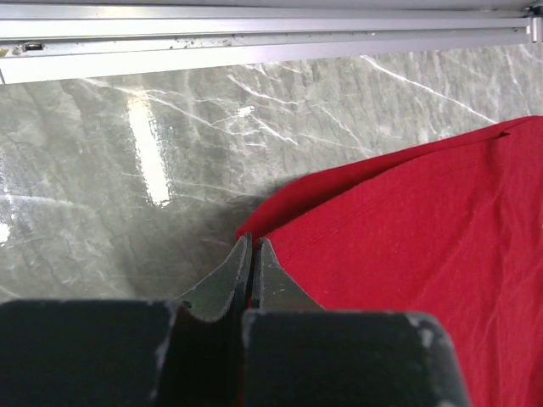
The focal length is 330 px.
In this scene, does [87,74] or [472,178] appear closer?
[87,74]

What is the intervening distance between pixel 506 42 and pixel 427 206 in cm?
23.7

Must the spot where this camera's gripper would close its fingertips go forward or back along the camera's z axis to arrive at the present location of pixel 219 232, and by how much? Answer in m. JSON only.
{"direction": "forward", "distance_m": 0.072}

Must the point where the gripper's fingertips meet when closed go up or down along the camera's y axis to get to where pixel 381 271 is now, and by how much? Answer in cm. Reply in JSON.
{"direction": "down", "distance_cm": 4.0}

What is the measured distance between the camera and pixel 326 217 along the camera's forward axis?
253mm

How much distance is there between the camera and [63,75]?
18.5 centimetres

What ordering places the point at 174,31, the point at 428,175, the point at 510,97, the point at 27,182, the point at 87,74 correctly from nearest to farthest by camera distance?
the point at 27,182 < the point at 87,74 < the point at 174,31 < the point at 428,175 < the point at 510,97

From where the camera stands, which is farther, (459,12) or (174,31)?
(459,12)

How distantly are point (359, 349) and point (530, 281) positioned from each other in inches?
21.61

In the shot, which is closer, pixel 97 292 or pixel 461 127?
pixel 97 292

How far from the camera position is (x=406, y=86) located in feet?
0.992

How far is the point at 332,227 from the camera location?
0.843 ft

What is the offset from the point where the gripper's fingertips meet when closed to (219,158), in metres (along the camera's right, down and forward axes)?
(-0.027, -0.049, 0.068)

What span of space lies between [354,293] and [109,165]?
0.675 feet

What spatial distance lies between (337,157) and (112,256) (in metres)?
0.177

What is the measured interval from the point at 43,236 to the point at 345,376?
0.190 meters

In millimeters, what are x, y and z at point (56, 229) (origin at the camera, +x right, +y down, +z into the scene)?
(-114, 13, 175)

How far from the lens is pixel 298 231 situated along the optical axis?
239 millimetres

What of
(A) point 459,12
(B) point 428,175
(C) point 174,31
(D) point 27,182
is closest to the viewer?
(D) point 27,182

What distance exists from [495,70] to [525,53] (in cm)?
7.6

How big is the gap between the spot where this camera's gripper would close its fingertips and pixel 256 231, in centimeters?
7.8

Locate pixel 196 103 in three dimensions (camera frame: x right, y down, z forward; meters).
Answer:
(-0.046, -0.064, 0.208)

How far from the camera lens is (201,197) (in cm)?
21.3

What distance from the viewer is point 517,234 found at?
42.2 cm

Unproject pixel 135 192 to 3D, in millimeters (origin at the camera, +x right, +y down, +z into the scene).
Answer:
(-79, -7, 193)

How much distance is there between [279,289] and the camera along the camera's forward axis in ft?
0.287

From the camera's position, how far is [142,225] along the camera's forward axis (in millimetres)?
196
